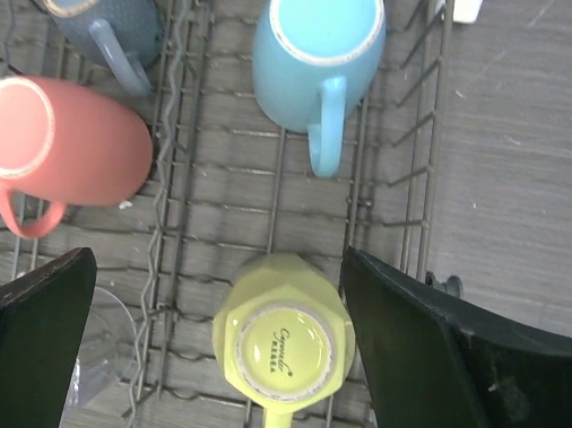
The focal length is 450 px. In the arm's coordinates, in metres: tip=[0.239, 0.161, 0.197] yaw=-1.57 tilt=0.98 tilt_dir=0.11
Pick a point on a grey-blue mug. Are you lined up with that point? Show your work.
Grey-blue mug: pixel (102, 8)
Spot straight below the gripper: (260, 254)
Offset right in the image ≈ -0.087 m
Offset up in the image ≈ 0.150 m
Image right, in the arm's axes = (cos(yaw), sin(yaw)) = (cos(-1.57), sin(-1.57)) = (0.001, -1.000)
Image up, in the arm's axes = (-sin(yaw), cos(yaw)) = (1.000, 0.001)
Move = offset right × image right + offset up × image up = -0.087 × (0.001, -1.000) + 0.150 × (1.000, 0.001) = (0.150, 0.087) m
New position = tip + move = (0.239, 0.161) + (0.150, 0.087) = (0.389, 0.248) m
Length of the move = √(0.150² + 0.087²) = 0.173 m
Lined up (within 0.02 m)? 0.173 ≥ 0.02, so no
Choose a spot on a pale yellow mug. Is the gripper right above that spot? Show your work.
Pale yellow mug: pixel (283, 335)
Spot straight below the gripper: (260, 254)
Offset right in the image ≈ 0.020 m
Offset up in the image ≈ -0.038 m
Image right, in the arm's axes = (cos(yaw), sin(yaw)) = (cos(-1.57), sin(-1.57)) = (0.001, -1.000)
Image up, in the arm's axes = (-sin(yaw), cos(yaw)) = (1.000, 0.001)
Move = offset right × image right + offset up × image up = 0.020 × (0.001, -1.000) + (-0.038) × (1.000, 0.001) = (-0.038, -0.020) m
New position = tip + move = (0.239, 0.161) + (-0.038, -0.020) = (0.201, 0.141) m
Length of the move = √((-0.038)² + (-0.020)²) = 0.043 m
Lined up (within 0.02 m)? 0.043 ≥ 0.02, so no
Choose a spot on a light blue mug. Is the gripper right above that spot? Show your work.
Light blue mug: pixel (321, 31)
Spot straight below the gripper: (260, 254)
Offset right in the image ≈ 0.041 m
Offset up in the image ≈ 0.114 m
Image right, in the arm's axes = (cos(yaw), sin(yaw)) = (cos(-1.57), sin(-1.57)) = (0.001, -1.000)
Image up, in the arm's axes = (-sin(yaw), cos(yaw)) = (1.000, 0.001)
Move = offset right × image right + offset up × image up = 0.041 × (0.001, -1.000) + 0.114 × (1.000, 0.001) = (0.114, -0.041) m
New position = tip + move = (0.239, 0.161) + (0.114, -0.041) = (0.353, 0.120) m
Length of the move = √(0.114² + (-0.041)²) = 0.121 m
Lined up (within 0.02 m)? 0.121 ≥ 0.02, so no
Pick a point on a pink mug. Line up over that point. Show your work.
Pink mug: pixel (52, 139)
Spot straight below the gripper: (260, 254)
Offset right in the image ≈ -0.102 m
Offset up in the image ≈ 0.062 m
Image right, in the arm's axes = (cos(yaw), sin(yaw)) = (cos(-1.57), sin(-1.57)) = (0.001, -1.000)
Image up, in the arm's axes = (-sin(yaw), cos(yaw)) = (1.000, 0.001)
Move = offset right × image right + offset up × image up = -0.102 × (0.001, -1.000) + 0.062 × (1.000, 0.001) = (0.062, 0.102) m
New position = tip + move = (0.239, 0.161) + (0.062, 0.102) = (0.301, 0.263) m
Length of the move = √(0.062² + 0.102²) = 0.119 m
Lined up already (within 0.02 m)? 0.119 ≥ 0.02, so no
